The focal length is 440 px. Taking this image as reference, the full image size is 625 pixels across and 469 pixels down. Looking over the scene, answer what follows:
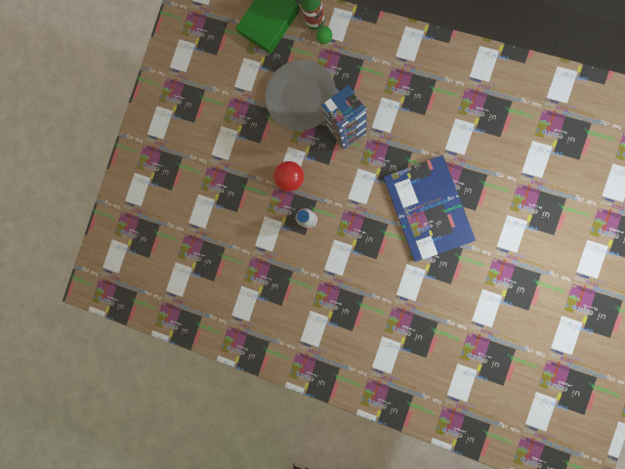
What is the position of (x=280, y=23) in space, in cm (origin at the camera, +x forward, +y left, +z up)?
(115.1, 8.3, 55.2)

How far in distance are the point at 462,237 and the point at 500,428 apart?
18.74 inches

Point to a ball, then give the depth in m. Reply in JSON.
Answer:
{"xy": [324, 34], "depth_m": 1.127}

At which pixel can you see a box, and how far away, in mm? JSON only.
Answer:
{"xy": [345, 116], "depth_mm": 958}

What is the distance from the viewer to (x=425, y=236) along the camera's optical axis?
1102 millimetres

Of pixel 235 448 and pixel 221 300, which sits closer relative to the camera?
pixel 221 300

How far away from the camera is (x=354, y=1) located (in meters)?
1.564

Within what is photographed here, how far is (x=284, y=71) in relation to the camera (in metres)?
1.161

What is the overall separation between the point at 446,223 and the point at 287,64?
1.912 ft

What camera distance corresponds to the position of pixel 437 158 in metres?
1.105

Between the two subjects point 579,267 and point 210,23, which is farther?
point 210,23

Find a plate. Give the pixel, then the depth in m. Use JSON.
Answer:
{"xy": [299, 94], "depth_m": 1.167}

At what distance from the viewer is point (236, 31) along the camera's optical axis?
1.199 metres

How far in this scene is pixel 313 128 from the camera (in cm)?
116.3

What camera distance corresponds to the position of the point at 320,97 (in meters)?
1.159

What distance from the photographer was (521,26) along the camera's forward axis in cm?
139.1

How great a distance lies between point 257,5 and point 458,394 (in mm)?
1127

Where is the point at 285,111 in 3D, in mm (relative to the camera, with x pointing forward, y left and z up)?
(1168, 72, 326)

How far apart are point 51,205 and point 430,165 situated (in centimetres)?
187.4

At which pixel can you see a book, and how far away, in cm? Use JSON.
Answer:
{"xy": [429, 208], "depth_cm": 110.3}

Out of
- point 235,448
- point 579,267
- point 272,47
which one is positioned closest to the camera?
point 579,267
